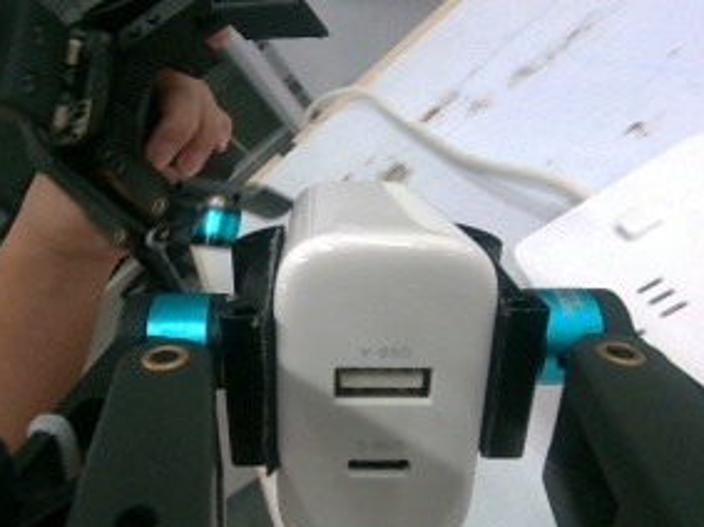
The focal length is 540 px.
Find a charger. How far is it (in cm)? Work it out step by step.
Position in the image: (386, 282)
Opposite edges: (277, 366), (486, 366)
Apparent size = 486 − 277 = 209 px
Real size ≈ 3.3 cm
Distance = focal length × real size ÷ apparent size = 540 × 3.3 ÷ 209 = 8.5 cm
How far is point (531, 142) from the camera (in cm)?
31.4
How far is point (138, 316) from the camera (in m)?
0.092
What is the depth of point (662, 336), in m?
0.167
